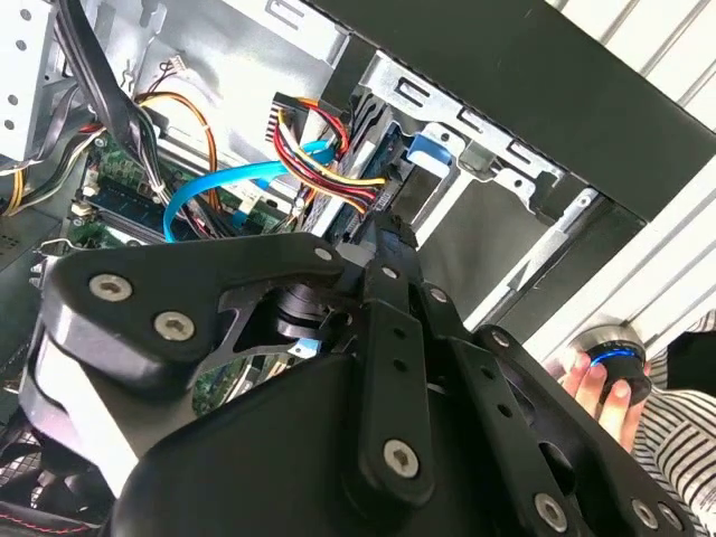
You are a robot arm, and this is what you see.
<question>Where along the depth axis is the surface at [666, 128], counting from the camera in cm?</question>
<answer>14.9cm</answer>
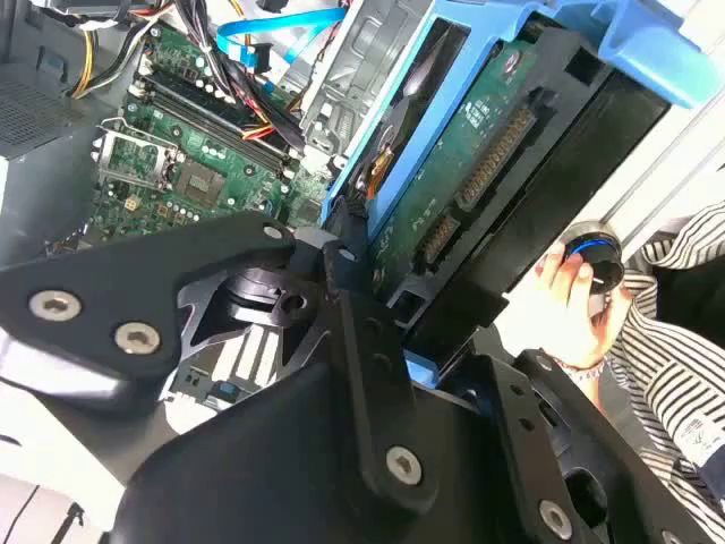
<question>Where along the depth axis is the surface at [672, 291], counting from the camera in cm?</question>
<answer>71.3cm</answer>
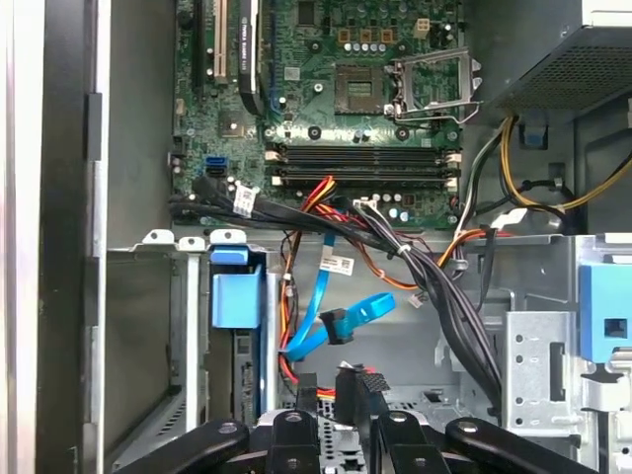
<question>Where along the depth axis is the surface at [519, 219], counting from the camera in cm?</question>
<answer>24.5cm</answer>
